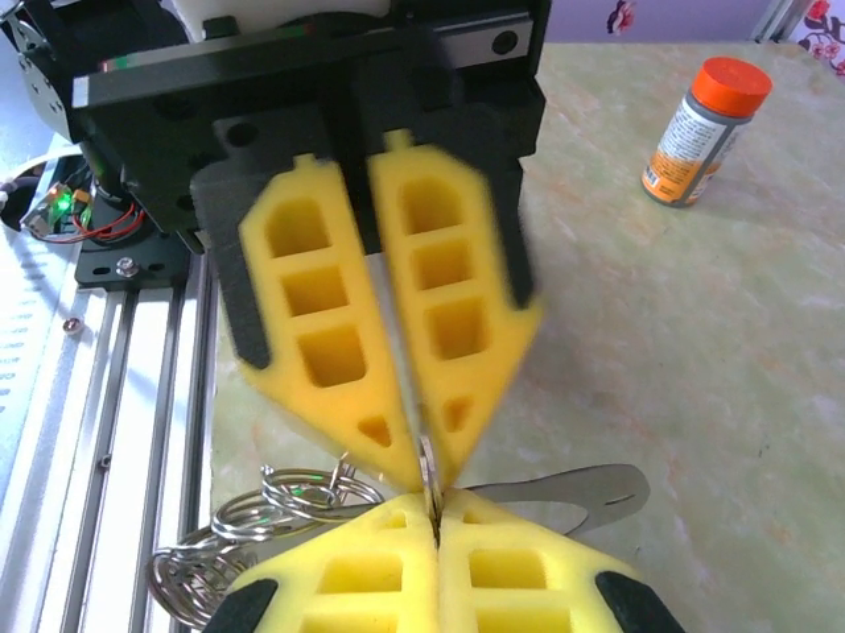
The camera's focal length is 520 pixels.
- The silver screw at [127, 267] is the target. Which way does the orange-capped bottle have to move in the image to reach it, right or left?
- left
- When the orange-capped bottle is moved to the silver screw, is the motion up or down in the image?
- down
